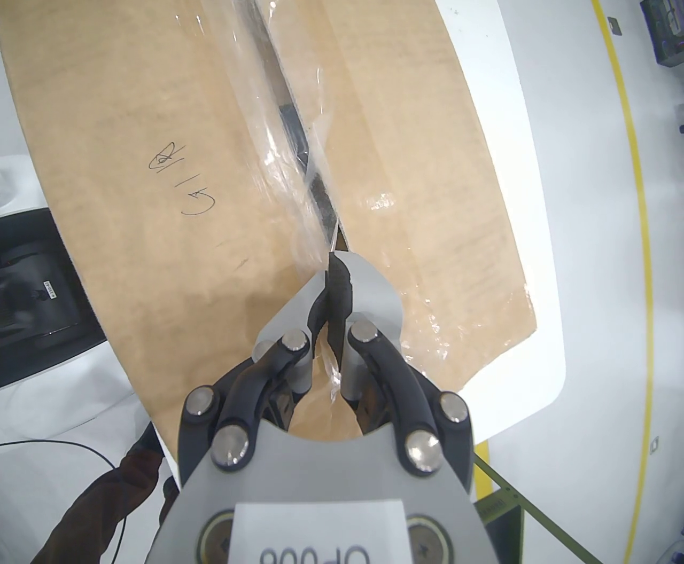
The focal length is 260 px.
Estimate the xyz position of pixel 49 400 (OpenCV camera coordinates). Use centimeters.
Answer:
(-54.0, 24.4, 45.5)

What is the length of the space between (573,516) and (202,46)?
8.811 ft

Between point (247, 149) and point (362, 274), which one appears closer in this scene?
point (362, 274)

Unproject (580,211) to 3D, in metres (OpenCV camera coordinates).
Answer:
(1.297, -0.329, 1.211)

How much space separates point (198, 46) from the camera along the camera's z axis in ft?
0.396

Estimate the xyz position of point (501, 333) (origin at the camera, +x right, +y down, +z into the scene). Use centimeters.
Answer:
(11.8, 4.0, 16.9)

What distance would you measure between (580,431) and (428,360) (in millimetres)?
2022

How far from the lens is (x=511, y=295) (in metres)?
0.170

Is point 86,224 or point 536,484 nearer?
point 86,224

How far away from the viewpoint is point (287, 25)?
130 millimetres

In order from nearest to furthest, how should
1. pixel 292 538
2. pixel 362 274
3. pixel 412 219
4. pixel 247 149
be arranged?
pixel 292 538 < pixel 362 274 < pixel 247 149 < pixel 412 219

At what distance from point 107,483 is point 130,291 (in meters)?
0.805

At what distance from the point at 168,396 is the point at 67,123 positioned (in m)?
0.140

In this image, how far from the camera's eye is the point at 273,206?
0.439 feet

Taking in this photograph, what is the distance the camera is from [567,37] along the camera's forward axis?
3.739 ft

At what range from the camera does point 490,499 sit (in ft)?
2.079

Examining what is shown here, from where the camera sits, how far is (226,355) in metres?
0.133

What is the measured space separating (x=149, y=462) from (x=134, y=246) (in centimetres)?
91.0

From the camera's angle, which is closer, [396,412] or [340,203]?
[396,412]

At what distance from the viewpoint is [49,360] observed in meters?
0.477

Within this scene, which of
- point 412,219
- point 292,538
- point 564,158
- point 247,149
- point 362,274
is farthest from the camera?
point 564,158

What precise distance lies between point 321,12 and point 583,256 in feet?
5.683

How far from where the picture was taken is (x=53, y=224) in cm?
51.6
